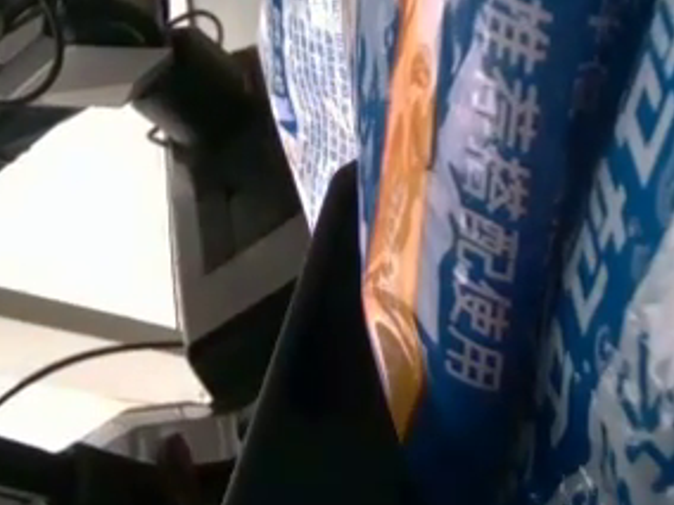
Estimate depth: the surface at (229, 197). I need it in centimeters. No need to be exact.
59

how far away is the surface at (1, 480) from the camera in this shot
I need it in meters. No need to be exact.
0.38

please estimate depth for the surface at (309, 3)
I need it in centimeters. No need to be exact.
12

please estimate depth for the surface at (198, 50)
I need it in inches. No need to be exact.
23

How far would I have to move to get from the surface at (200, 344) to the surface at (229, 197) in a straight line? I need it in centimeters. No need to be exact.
12

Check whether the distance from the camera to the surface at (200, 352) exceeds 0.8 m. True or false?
false

